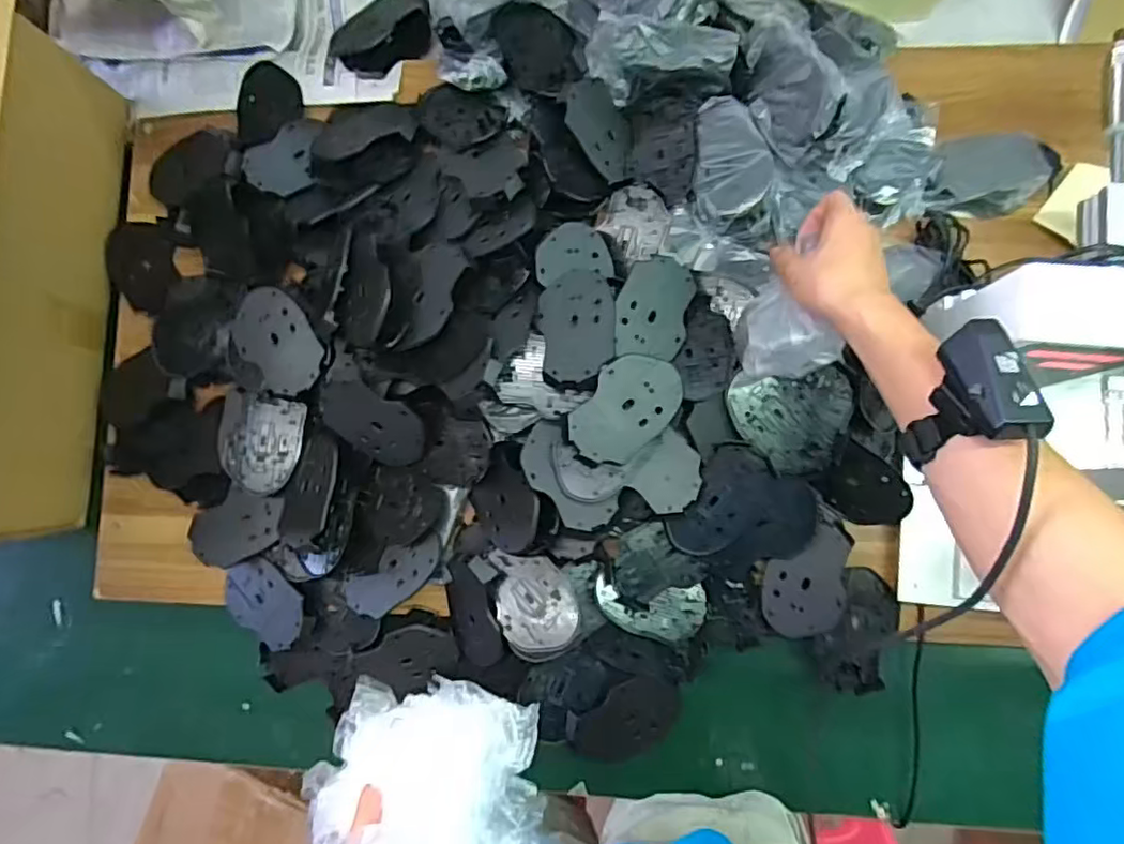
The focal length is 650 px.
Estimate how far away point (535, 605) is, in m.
0.611
